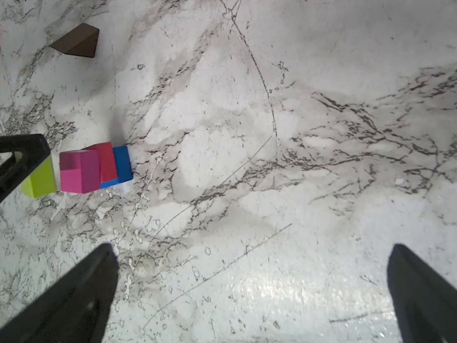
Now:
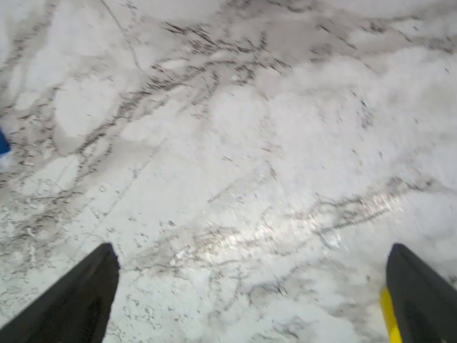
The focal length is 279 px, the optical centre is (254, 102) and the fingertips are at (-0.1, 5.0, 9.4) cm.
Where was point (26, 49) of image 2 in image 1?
[167, 87]
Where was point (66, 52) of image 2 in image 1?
[203, 99]
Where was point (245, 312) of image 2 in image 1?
out of view
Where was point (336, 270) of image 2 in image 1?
out of view
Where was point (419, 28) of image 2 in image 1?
out of view
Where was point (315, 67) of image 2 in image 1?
out of view
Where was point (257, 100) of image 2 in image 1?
[429, 220]
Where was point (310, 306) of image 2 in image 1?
out of view
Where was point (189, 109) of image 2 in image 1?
[329, 200]
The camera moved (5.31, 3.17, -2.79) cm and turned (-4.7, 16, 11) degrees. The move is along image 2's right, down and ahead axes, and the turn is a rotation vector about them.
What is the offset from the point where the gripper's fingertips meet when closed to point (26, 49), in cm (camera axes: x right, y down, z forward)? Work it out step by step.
Match in image 1: (167, 87)
Lens distortion: small
Without the rotation = (167, 87) rotated by (4.7, -16, -11) degrees = (66, 88)
Shift in x = 66 - 26 = 40 px
Pixels from centre = 66 - 254 = -188 px
Depth = (focal length · move right - pixels from centre · move ahead) / shift = (279 · 5.31 - (-188) · (-2.79)) / 40 = (1481.49 - 524.52) / 40 = 956.97 / 40 = 23.9 cm
Right of the camera ≈ -19.5 cm
Down from the camera ≈ -4.3 cm
From the fingertips = (right, down, depth) - fingertips = (-19.5, -4.3, 23.9) - (-0.1, 5.0, 9.4) = (-19.4, -9.3, 14.5) cm
Is that point where the fingertips would close? no
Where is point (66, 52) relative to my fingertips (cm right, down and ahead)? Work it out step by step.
Match in image 1: (203, 99)
Lens distortion: small
Without the rotation = (203, 99) rotated by (4.7, -16, -11) degrees = (114, 93)
Shift in x = 114 - 66 = 48 px
Pixels from centre = 114 - 254 = -140 px
Depth = (focal length · move right - pixels from centre · move ahead) / shift = (279 · 5.31 - (-140) · (-2.79)) / 48 = (1481.49 - 390.6) / 48 = 1090.89 / 48 = 22.7 cm
Right of the camera ≈ -15.3 cm
Down from the camera ≈ -3.8 cm
From the fingertips = (right, down, depth) - fingertips = (-15.3, -3.8, 22.7) - (-0.1, 5.0, 9.4) = (-15.2, -8.8, 13.3) cm
Is that point where the fingertips would close? no
